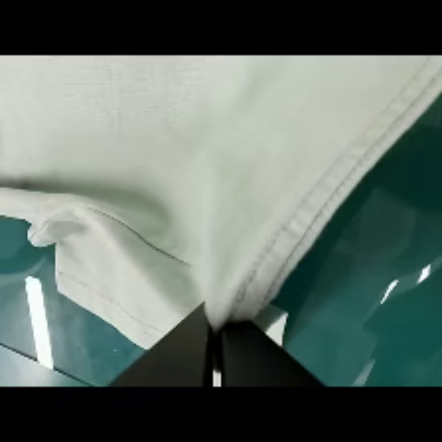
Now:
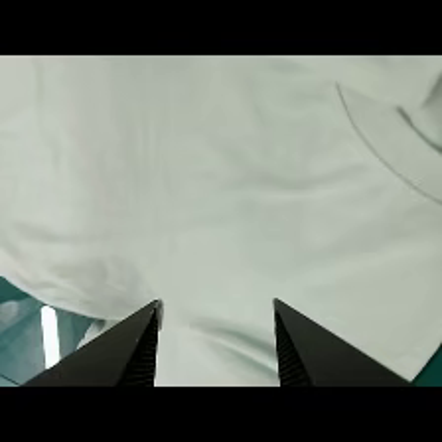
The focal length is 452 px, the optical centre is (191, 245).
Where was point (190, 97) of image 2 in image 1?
out of view
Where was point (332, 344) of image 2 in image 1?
on the gripper
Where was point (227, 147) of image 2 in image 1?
out of view
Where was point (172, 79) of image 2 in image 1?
out of view
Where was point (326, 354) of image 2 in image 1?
on the gripper
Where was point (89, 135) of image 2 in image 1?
out of view
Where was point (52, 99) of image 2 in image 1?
out of view
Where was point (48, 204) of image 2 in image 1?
out of view
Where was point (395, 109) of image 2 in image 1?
out of view
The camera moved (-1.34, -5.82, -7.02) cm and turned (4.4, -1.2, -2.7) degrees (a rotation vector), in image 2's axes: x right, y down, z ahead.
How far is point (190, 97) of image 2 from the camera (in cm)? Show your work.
Match in image 1: out of view, so can't triangulate
Depth ≈ 31.2 cm
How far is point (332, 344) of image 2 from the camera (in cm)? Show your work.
Match in image 1: it moves with the camera, so can't triangulate
Depth ≈ 12.5 cm
